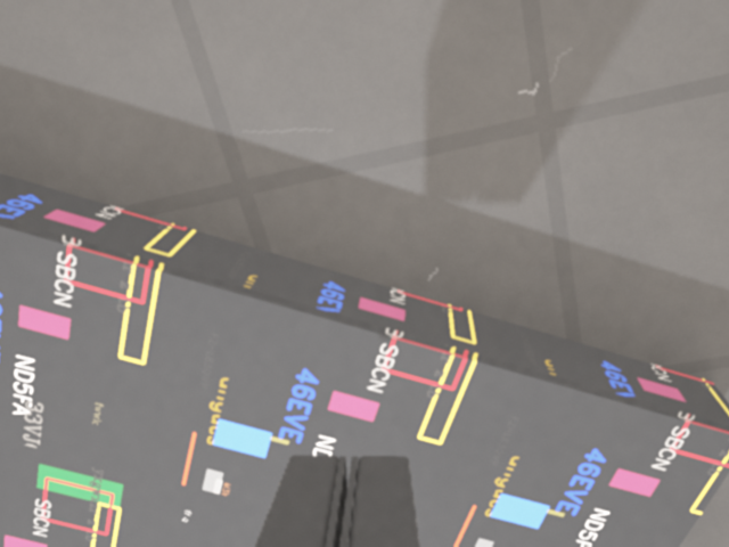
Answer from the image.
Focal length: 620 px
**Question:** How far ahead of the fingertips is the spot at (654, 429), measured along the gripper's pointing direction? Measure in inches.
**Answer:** 1 inch.

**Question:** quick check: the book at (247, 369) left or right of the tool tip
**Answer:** Left.

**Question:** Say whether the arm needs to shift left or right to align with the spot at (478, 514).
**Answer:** Right.

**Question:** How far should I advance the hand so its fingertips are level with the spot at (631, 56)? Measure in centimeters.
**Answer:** 4 centimeters.

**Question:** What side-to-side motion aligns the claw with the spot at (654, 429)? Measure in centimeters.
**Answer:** Right by 5 centimeters.

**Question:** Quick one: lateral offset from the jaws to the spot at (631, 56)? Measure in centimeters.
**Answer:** Right by 4 centimeters.

